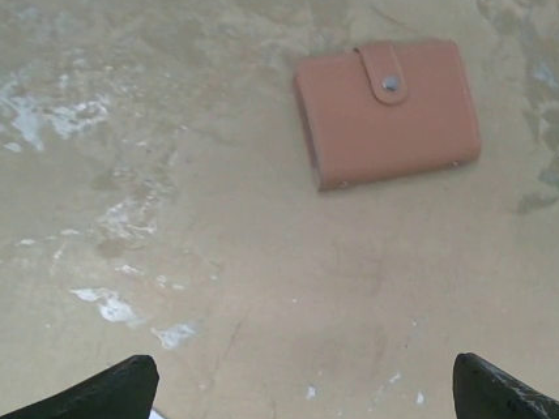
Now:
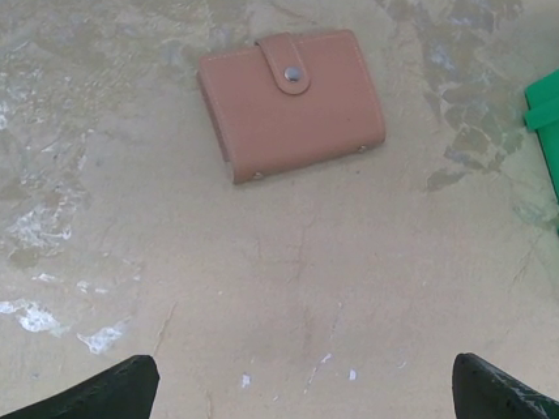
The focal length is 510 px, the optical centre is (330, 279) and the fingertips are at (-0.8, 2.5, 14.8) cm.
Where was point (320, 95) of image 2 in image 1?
[416, 107]
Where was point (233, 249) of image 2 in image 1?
[311, 258]
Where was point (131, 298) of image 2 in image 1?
[206, 297]
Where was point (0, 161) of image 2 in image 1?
[97, 151]
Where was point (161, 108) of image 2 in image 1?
[254, 109]
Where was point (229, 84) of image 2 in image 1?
[325, 89]
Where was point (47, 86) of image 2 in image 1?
[148, 81]
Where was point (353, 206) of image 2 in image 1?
[438, 224]
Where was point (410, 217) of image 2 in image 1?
[496, 240]
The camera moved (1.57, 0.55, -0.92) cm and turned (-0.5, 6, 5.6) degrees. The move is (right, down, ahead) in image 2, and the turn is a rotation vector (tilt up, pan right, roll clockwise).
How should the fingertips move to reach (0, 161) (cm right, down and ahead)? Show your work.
In image 1: (97, 151)
Lens distortion: too large to triangulate
Estimated depth ≈ 28.0 cm
Right of the camera ≈ -18.4 cm
Down from the camera ≈ -6.6 cm
Offset = (right, down, depth) - fingertips = (-18.4, -6.6, 28.0) - (-0.8, 2.5, 14.8) = (-17.6, -9.1, 13.2) cm
Between the fingers? no
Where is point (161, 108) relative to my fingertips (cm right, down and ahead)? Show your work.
In image 1: (254, 109)
Lens distortion: small, but the shift is too small to rely on once the turn is undone
Estimated depth ≈ 30.7 cm
Right of the camera ≈ -10.3 cm
Down from the camera ≈ -10.4 cm
Offset = (right, down, depth) - fingertips = (-10.3, -10.4, 30.7) - (-0.8, 2.5, 14.8) = (-9.5, -12.9, 15.9) cm
Between the fingers? no
